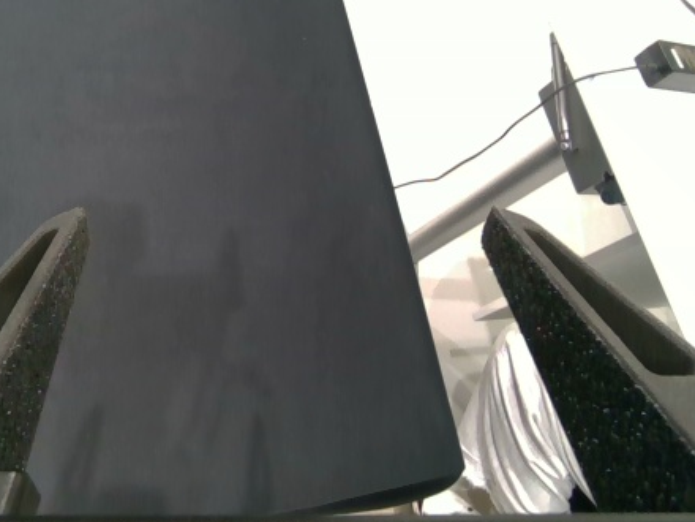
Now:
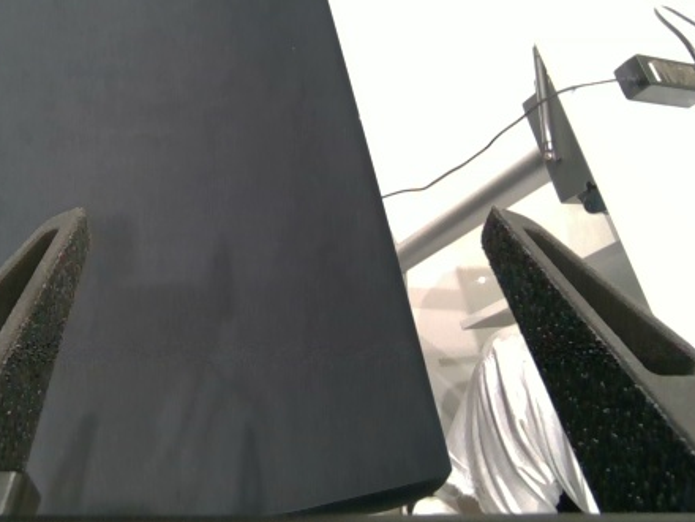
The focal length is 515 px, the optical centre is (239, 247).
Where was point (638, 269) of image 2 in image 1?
[654, 262]
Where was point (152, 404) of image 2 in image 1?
[162, 401]
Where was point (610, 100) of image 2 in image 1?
[630, 88]
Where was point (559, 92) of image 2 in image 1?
[577, 80]
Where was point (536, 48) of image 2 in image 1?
[553, 34]
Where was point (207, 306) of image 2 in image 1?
[217, 302]
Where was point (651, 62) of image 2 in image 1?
[674, 48]
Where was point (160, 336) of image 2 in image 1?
[170, 332]
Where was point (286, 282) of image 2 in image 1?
[297, 277]
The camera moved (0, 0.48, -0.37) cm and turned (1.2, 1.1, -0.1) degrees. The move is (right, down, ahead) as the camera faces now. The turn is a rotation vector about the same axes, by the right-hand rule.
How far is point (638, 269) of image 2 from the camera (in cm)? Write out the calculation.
Same point in image 1: (654, 262)
Lens distortion: small
Corrected for the turn = (654, 262) rotated by (-1.2, -1.1, 0.1) degrees = (638, 273)
Parallax in y = 273 - 269 = 4 px, too small to triangulate
Estimated depth ~ 58.1 cm
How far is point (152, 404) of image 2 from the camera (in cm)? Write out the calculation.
Same point in image 1: (162, 401)
Lens distortion: small
Corrected for the turn = (162, 401) rotated by (-1.2, -1.1, 0.1) degrees = (151, 413)
Parallax in y = 413 - 404 = 9 px, too small to triangulate
Estimated depth ~ 33.7 cm
